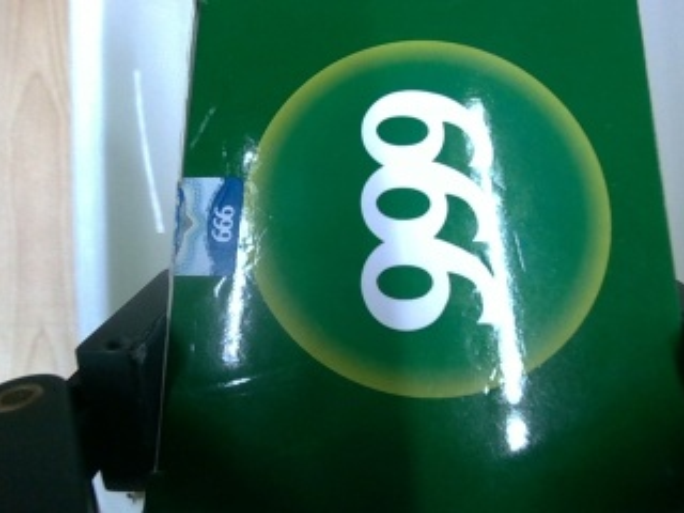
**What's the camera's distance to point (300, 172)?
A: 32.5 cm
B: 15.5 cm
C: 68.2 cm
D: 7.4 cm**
D

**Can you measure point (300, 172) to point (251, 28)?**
2.6 cm.

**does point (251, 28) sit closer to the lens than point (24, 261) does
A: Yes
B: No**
A

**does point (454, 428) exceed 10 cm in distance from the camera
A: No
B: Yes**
A

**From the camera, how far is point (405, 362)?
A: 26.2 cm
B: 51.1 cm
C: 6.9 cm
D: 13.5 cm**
C

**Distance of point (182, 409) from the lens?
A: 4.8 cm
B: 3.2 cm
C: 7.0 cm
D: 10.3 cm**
C

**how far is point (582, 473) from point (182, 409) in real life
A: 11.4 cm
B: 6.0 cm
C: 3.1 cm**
B

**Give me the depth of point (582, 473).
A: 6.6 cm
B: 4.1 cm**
A

